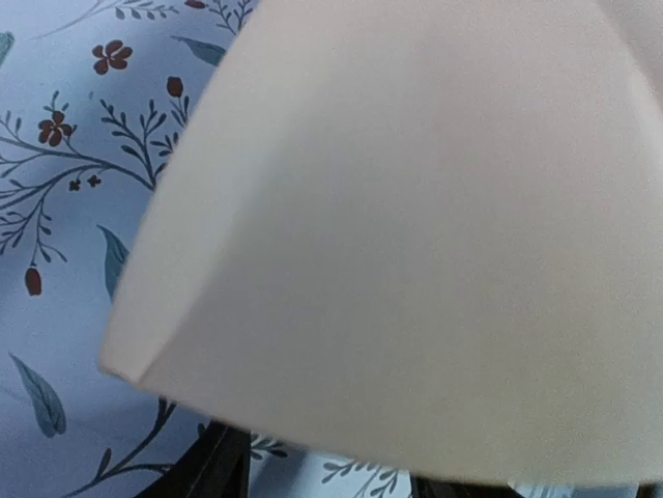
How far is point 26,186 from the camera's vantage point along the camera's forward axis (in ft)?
0.265

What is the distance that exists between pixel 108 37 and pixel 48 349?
0.113 metres

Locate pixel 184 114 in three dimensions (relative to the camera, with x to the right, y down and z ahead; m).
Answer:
(-0.051, -0.046, 0.114)

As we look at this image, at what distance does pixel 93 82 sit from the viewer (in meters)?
0.097

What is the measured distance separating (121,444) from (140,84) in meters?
0.120

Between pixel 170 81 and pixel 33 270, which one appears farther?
pixel 170 81

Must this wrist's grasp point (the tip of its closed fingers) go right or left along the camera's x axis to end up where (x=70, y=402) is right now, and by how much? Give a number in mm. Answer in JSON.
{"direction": "left", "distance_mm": 75}

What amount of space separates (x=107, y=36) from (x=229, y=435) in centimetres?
14.3

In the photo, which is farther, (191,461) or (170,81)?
(170,81)

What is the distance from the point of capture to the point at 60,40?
9.1 centimetres

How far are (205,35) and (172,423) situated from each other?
14.5 centimetres

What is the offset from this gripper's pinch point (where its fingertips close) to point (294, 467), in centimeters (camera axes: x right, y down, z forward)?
(-1.2, 2.5, 1.2)

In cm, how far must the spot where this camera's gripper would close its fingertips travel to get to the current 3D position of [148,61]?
13.9

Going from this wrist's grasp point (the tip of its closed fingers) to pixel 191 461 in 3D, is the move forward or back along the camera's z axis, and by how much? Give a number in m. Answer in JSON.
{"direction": "back", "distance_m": 0.031}

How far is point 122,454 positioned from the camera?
80 mm

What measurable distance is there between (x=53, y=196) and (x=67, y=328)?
4.0cm

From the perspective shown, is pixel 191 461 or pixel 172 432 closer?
pixel 191 461

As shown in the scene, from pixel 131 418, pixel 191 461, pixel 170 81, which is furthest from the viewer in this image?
pixel 170 81

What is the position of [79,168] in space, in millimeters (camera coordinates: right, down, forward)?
(-79, -24, 91)

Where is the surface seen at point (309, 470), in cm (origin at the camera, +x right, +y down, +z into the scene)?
(-0.7, 8.0, 10.8)

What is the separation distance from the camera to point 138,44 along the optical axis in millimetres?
108

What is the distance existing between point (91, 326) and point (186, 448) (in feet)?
0.153

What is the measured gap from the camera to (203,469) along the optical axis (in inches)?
2.37

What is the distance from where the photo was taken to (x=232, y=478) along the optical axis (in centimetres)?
7.7

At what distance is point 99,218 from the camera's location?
93mm

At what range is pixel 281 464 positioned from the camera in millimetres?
104

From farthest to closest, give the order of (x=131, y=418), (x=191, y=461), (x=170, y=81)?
(x=170, y=81) > (x=131, y=418) > (x=191, y=461)
